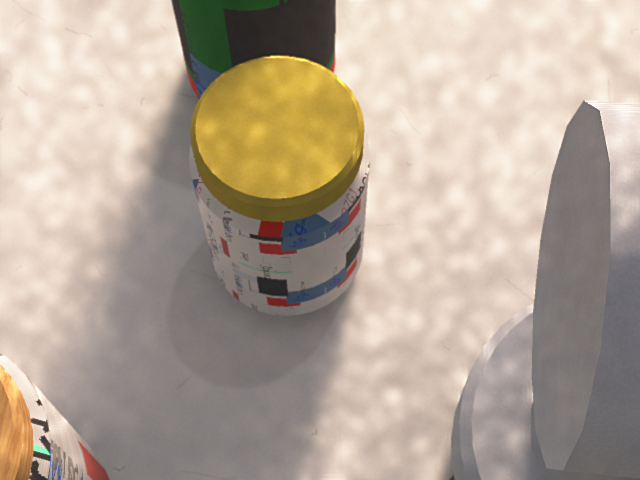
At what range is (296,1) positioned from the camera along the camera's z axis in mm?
384

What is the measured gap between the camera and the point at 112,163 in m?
0.453

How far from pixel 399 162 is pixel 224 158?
13.3 cm

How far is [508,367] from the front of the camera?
376mm

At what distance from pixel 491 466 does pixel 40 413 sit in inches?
6.20

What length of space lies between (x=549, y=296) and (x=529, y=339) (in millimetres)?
113

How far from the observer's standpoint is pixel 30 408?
11.68 inches

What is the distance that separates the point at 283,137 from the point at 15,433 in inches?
5.04

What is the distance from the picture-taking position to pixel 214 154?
0.338m

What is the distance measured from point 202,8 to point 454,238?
0.143 metres

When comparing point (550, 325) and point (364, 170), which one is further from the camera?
point (364, 170)

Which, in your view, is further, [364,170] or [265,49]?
[265,49]

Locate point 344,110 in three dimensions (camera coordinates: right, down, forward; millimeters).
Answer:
(8, -43, 345)

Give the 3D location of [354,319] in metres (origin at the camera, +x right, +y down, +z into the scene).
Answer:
(0.014, 0.033, 0.422)

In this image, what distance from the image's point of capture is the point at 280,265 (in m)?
0.369

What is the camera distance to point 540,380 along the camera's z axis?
27.2 cm

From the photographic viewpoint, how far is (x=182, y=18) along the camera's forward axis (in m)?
0.406

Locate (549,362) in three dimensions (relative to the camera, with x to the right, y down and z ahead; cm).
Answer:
(5.8, 3.1, 26.2)

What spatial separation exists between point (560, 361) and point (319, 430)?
0.563 ft

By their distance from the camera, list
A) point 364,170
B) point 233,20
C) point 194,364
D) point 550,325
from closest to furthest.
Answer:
point 550,325 < point 364,170 < point 233,20 < point 194,364

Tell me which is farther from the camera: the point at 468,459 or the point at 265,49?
the point at 265,49

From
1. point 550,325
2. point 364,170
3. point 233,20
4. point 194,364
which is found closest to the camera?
point 550,325

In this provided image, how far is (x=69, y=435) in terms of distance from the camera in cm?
33.0
